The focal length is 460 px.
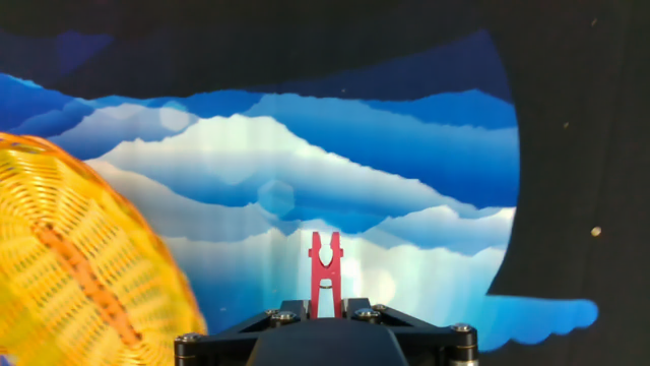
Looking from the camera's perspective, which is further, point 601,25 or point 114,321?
point 114,321

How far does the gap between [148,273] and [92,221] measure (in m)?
0.049

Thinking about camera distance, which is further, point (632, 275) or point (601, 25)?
point (632, 275)

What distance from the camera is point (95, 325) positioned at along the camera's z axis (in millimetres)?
311

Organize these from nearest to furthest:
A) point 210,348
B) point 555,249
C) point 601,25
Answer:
point 210,348 → point 601,25 → point 555,249

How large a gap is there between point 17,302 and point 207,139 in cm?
16.6

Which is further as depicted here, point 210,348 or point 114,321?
point 114,321

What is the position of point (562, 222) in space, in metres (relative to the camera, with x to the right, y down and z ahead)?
(0.151, 0.021, 0.298)

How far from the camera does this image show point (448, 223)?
0.300 meters

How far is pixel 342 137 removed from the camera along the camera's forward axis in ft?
0.949

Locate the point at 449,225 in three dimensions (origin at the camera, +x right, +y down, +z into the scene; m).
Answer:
(0.079, 0.024, 0.300)

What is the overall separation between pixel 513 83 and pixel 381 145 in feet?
0.288

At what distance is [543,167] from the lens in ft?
0.953

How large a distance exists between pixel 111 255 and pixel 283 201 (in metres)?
0.117

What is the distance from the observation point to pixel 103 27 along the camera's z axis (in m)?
0.279

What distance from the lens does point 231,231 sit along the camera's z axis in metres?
0.304

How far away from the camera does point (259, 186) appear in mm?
297

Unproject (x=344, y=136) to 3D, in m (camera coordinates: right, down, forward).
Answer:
(0.010, -0.033, 0.289)

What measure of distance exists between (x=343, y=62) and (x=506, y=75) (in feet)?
0.325

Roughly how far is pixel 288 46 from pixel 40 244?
0.205 m

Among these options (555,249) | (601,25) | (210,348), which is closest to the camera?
(210,348)

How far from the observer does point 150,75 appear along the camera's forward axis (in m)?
0.284

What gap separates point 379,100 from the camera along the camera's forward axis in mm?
284
